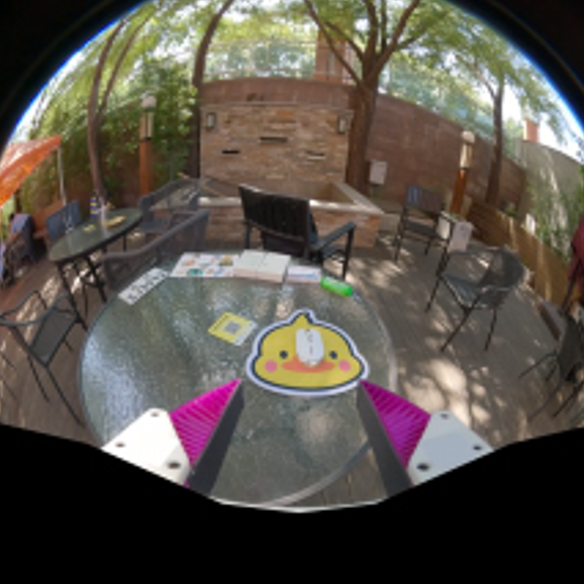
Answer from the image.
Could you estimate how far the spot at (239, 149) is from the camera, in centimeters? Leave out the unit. 352.1
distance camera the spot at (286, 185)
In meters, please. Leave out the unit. 3.956
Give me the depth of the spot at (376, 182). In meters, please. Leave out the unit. 3.993
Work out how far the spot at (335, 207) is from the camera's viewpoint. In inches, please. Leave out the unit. 97.1
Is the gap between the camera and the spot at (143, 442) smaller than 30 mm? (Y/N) N
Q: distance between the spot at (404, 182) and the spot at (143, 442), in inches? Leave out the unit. 200.2
